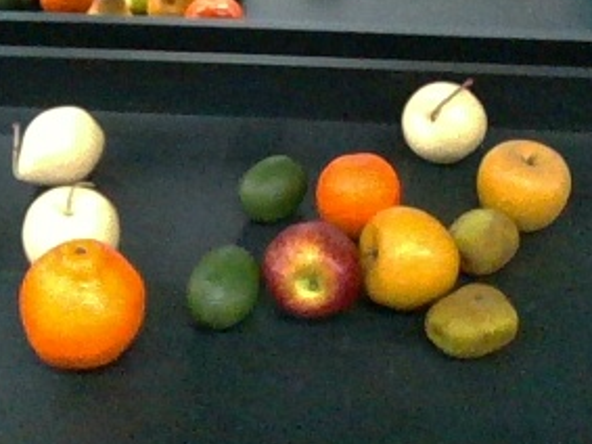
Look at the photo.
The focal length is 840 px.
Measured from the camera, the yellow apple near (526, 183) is 83.1 centimetres away.
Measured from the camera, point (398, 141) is 99.5 centimetres away.
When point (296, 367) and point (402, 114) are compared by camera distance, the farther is point (402, 114).
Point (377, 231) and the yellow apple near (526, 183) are 19.0 centimetres apart.
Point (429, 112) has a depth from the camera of 95.3 centimetres.
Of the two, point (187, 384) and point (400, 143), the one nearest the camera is point (187, 384).
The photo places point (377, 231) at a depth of 73.0 centimetres.
